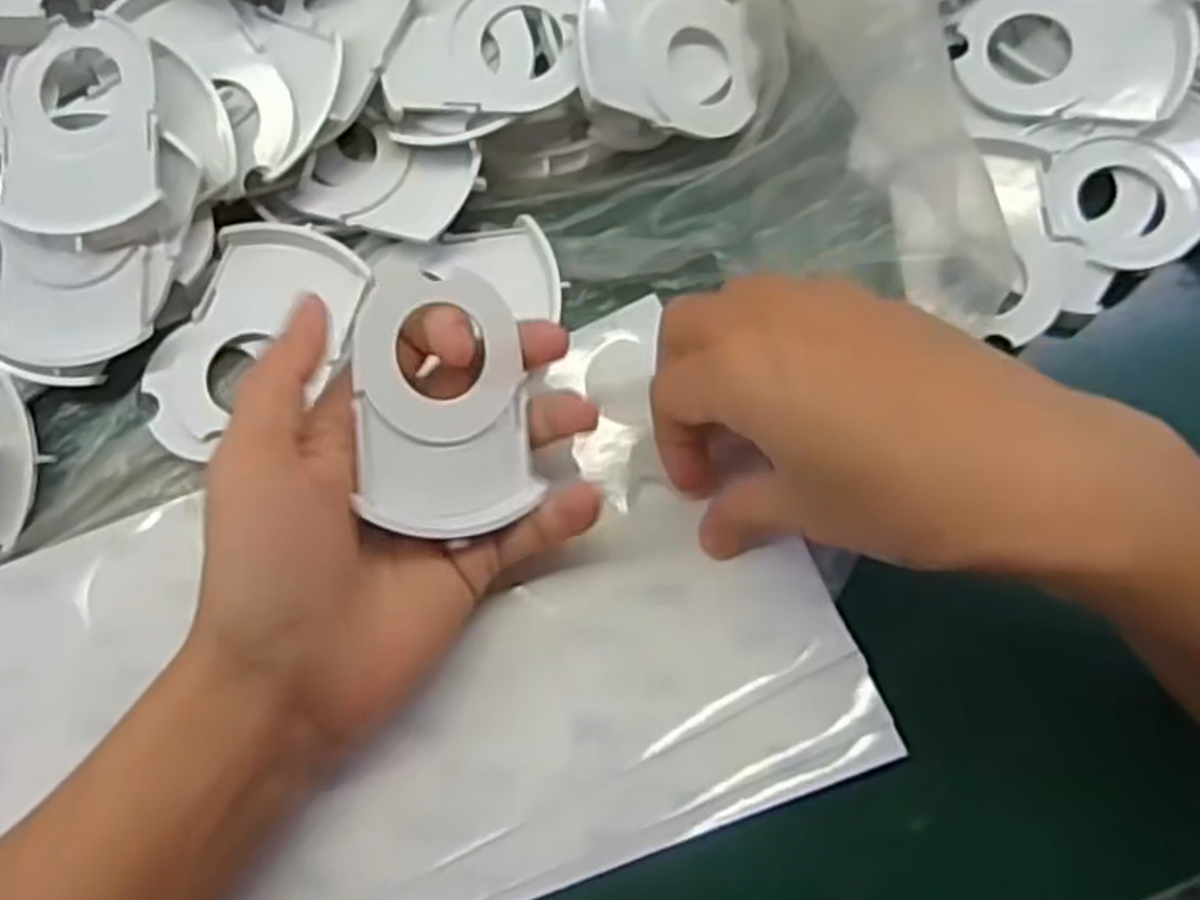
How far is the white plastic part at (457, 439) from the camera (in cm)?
28.8
